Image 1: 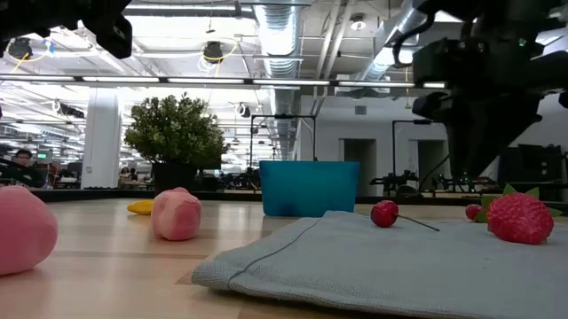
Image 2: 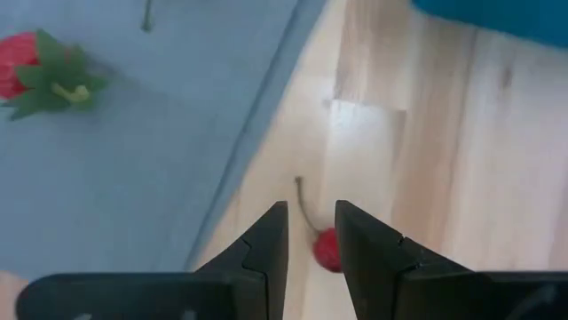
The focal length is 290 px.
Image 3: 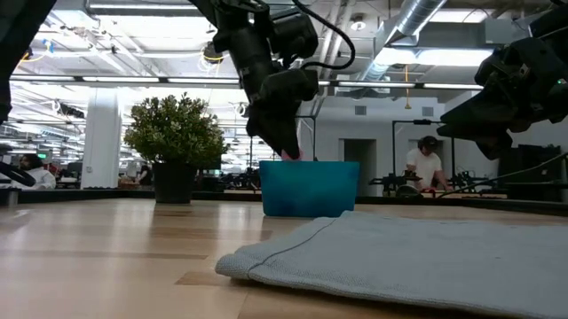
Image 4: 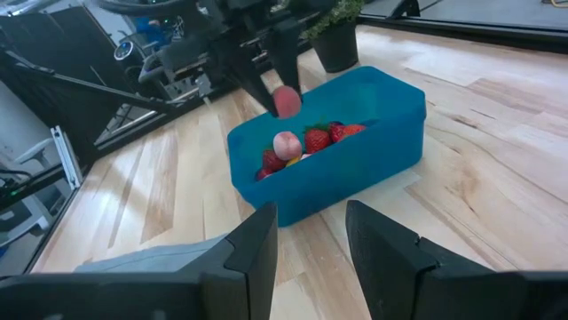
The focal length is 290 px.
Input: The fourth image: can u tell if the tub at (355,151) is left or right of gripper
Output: right
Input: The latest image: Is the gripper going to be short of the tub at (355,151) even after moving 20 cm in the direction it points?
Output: no
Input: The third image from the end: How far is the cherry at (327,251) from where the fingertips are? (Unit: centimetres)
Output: roughly 5.9 cm
